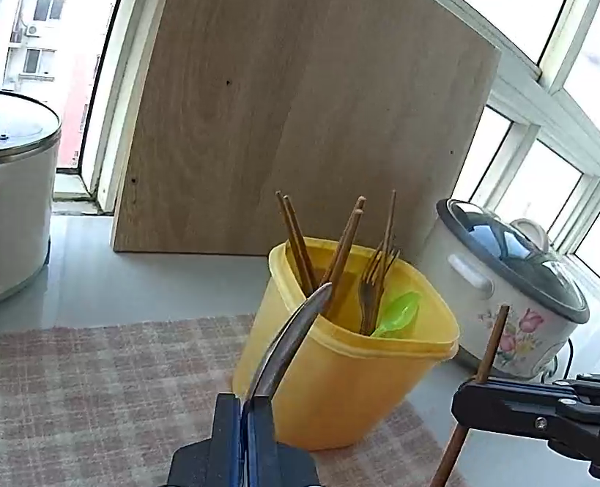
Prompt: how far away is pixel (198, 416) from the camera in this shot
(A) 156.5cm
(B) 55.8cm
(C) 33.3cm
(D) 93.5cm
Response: C

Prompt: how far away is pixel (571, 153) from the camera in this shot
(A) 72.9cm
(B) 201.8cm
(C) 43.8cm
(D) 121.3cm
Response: D

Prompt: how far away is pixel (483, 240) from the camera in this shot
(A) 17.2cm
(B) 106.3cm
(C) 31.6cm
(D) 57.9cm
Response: D

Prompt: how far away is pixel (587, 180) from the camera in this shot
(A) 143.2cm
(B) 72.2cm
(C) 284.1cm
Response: A

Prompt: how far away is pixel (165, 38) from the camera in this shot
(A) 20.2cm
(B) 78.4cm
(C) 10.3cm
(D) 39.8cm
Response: D

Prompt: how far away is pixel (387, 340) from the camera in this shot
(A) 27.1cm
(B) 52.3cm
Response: A

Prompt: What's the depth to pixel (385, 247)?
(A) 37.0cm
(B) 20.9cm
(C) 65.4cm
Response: A

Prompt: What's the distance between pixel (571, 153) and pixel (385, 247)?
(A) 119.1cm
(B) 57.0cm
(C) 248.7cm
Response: A

